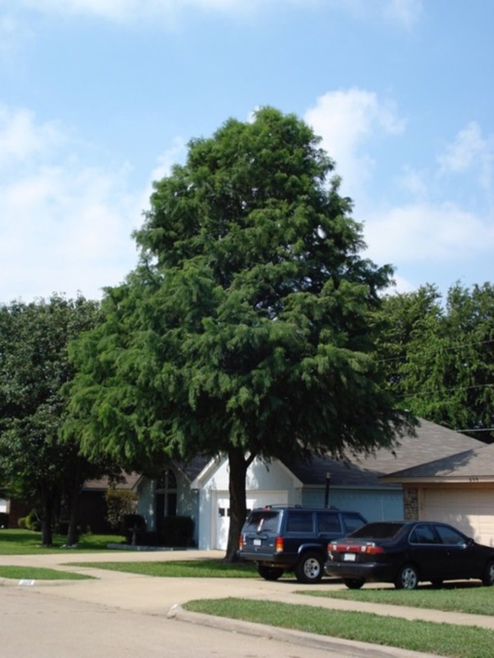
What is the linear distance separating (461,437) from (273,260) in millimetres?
16138

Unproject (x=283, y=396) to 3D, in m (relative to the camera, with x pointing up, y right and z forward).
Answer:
(-1.87, 1.01, 23.95)

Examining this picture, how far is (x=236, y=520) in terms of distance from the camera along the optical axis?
26875 mm

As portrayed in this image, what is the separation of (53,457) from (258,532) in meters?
16.2

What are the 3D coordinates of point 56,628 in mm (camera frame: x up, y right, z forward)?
(-4361, -2765, 12648)

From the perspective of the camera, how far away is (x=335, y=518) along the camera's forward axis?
2214 centimetres

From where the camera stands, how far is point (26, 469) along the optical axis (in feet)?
116

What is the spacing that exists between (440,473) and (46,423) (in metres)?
16.8

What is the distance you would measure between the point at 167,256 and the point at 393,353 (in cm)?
3568

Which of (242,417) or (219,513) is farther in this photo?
(219,513)

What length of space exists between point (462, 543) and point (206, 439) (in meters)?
7.65

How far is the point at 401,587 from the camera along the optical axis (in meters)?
18.9

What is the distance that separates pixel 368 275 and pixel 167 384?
24.4 feet

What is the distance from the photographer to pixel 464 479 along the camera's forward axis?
78.1 feet

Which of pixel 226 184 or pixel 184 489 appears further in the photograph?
pixel 184 489

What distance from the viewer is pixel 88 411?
26.6m

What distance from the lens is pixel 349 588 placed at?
19.3 meters

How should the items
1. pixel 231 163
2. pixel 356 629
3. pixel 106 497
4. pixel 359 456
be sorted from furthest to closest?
pixel 106 497 > pixel 359 456 > pixel 231 163 > pixel 356 629

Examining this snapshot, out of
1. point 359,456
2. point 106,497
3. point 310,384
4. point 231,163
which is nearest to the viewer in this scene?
point 310,384

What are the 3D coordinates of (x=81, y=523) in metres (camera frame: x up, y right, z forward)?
(-11.68, -9.88, 52.06)

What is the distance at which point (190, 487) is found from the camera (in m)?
37.5

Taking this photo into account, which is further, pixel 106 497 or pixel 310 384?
pixel 106 497

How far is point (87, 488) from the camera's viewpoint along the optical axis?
51.5 metres
